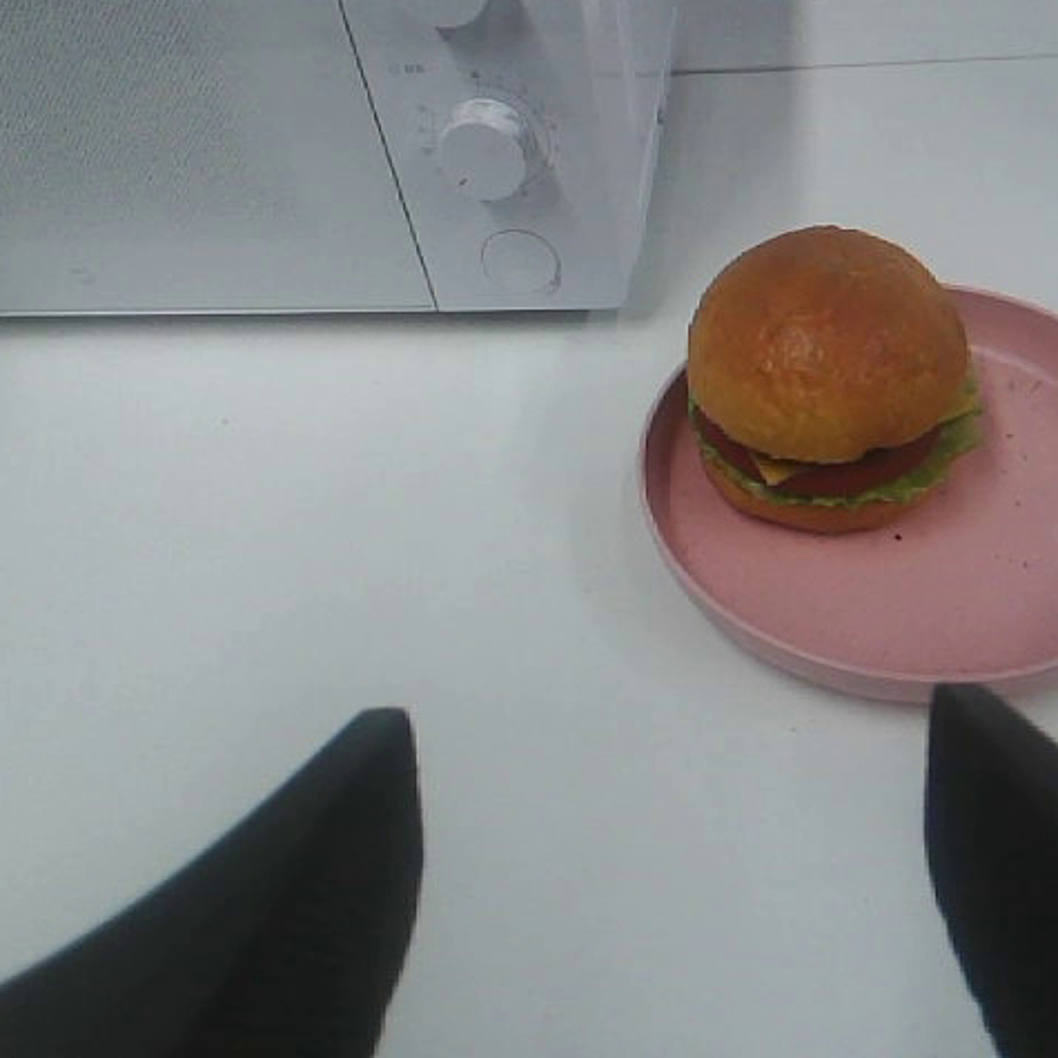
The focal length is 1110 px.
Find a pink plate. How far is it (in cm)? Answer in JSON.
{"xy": [1056, 535], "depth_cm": 43.5}
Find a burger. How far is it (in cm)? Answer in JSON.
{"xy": [834, 402], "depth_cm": 38.2}
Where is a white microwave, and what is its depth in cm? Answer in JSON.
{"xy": [159, 150], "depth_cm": 47.1}
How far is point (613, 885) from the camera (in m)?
0.363
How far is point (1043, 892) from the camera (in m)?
0.091
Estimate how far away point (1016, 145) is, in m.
0.605
